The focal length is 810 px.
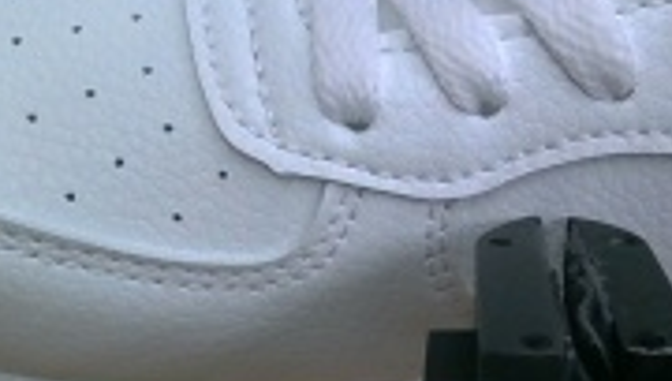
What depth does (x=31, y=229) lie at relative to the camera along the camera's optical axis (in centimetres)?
10.4

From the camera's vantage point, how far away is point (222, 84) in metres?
0.105

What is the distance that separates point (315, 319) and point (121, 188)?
0.098ft

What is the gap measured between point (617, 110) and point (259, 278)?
5.2cm

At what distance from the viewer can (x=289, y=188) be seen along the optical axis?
106 millimetres

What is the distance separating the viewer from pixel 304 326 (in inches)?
4.46

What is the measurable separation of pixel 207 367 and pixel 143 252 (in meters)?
0.021

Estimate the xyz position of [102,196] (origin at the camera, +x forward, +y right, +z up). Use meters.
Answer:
(0.105, -0.028, -0.001)

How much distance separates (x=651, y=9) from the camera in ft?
0.333

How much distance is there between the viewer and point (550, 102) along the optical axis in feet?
0.339

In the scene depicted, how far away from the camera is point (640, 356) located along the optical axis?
0.234 ft

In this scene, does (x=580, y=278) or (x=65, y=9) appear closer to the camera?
(x=580, y=278)

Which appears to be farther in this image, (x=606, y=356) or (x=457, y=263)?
(x=457, y=263)

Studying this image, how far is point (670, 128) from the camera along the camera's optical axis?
104 millimetres

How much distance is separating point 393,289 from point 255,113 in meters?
0.029

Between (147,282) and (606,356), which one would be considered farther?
(147,282)

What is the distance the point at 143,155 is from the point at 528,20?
5.1cm

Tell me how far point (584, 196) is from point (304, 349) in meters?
0.046

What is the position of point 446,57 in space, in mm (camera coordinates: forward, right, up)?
(101, 14, 16)

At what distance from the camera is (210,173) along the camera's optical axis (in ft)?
0.346

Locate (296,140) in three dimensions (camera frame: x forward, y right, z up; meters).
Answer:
(0.104, -0.004, 0.006)
